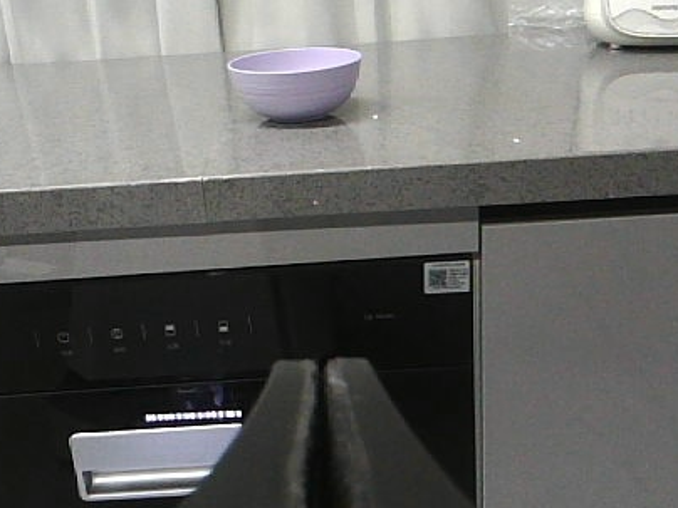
Query: How far does the spot at (564, 393) lie from the point of view of this shot in inches?
Result: 30.4 inches
Query: Taking depth into account, what's the distance between the spot at (34, 319) and the spot at (32, 383) in inches?
Result: 2.6 inches
Query: Camera-to-spot at (247, 341) range in inches?
Result: 29.7 inches
